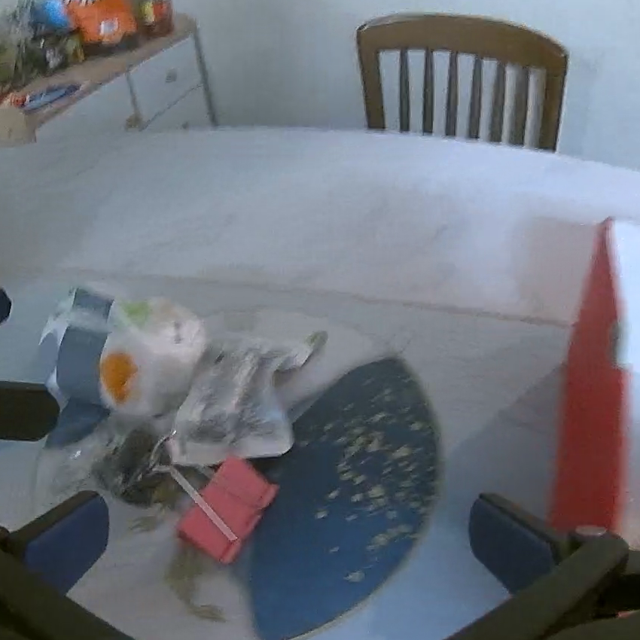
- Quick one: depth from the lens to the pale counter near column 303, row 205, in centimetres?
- 51 centimetres
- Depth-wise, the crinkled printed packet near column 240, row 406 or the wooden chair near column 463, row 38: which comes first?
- The crinkled printed packet
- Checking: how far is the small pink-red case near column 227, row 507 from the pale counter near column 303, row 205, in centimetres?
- 32 centimetres
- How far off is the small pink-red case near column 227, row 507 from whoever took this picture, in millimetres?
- 278 millimetres
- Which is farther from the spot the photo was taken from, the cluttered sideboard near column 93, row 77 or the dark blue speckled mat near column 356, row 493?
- The cluttered sideboard
